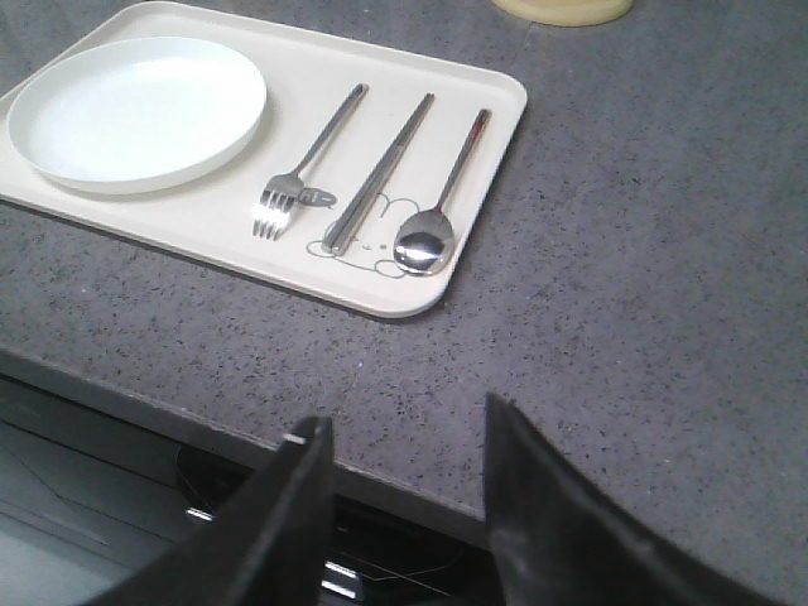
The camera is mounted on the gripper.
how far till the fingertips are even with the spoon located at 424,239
~28.8 centimetres.
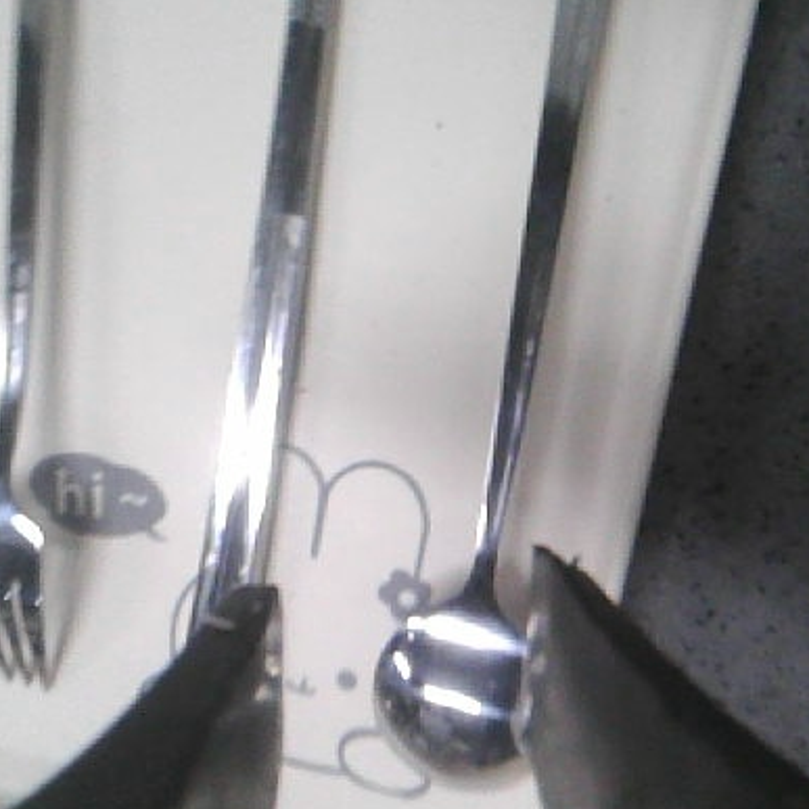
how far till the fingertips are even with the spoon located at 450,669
~7.8 centimetres.
